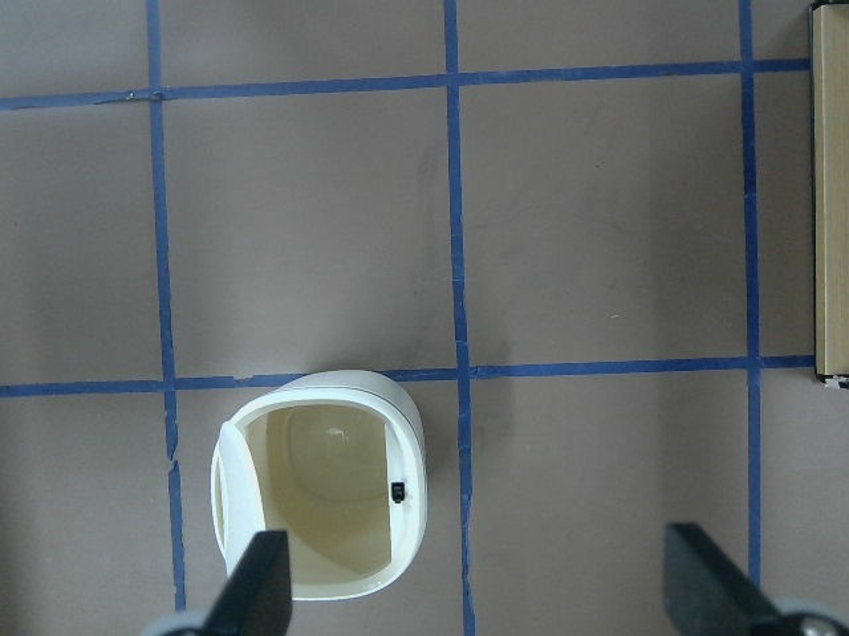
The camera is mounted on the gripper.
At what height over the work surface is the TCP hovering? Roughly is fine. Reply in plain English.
The tips are 337 mm up.
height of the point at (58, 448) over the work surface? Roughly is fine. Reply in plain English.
Its height is 0 mm.
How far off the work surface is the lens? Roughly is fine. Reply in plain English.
It's 492 mm up.
